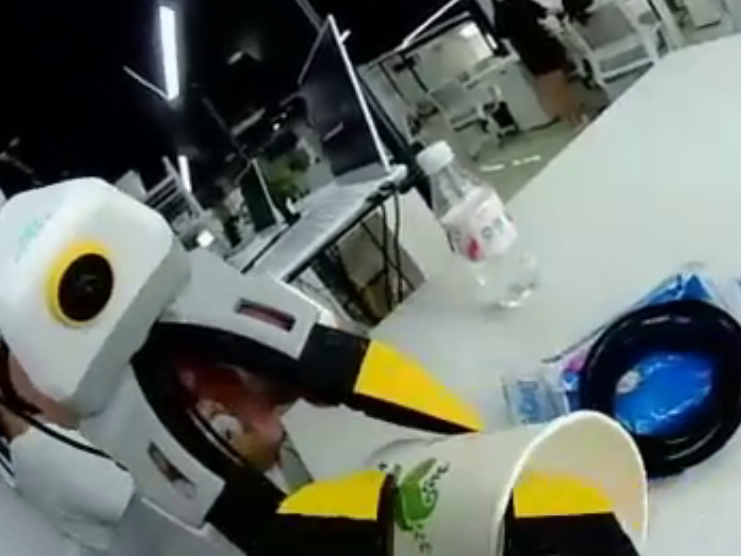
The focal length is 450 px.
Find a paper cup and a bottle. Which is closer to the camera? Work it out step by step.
Paper cup: at (456, 480), depth ~ 10.0 cm
Bottle: at (484, 239), depth ~ 41.3 cm
Depths: 10.0 < 41.3
Closer: paper cup
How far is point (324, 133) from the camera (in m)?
0.84
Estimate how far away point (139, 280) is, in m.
0.13
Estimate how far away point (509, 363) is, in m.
0.38
